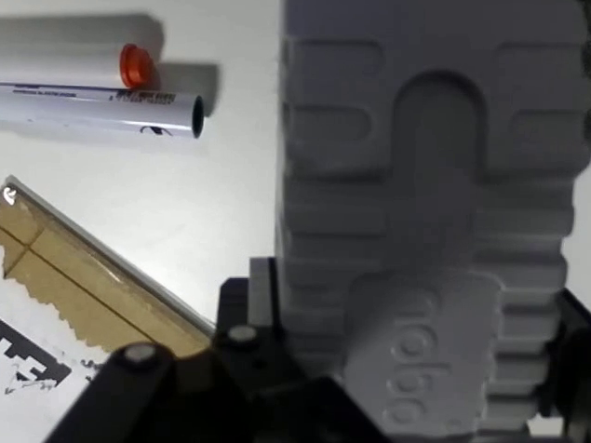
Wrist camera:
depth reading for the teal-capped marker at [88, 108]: 260 millimeters
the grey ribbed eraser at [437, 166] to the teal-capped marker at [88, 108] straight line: 173 millimeters
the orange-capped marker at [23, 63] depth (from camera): 258 millimeters
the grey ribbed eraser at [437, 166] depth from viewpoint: 129 millimeters
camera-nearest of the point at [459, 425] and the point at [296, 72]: the point at [296, 72]
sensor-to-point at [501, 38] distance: 121 millimeters
